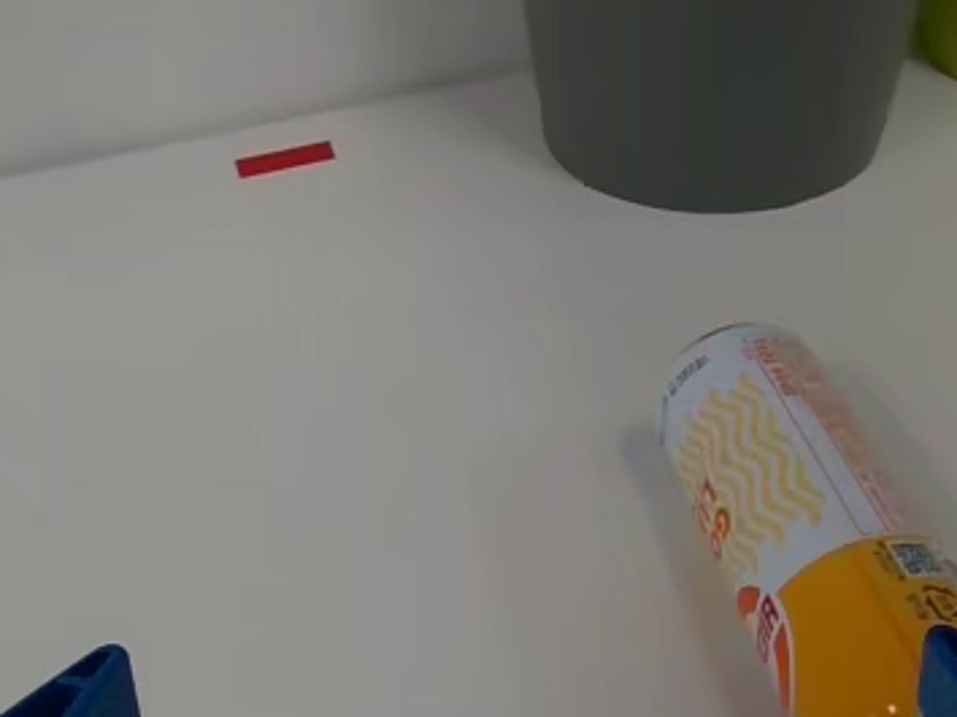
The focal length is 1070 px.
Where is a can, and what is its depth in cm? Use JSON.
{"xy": [815, 550], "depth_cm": 25.2}
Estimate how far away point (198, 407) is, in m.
0.377
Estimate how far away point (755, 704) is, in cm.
27.4
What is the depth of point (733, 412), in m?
0.290
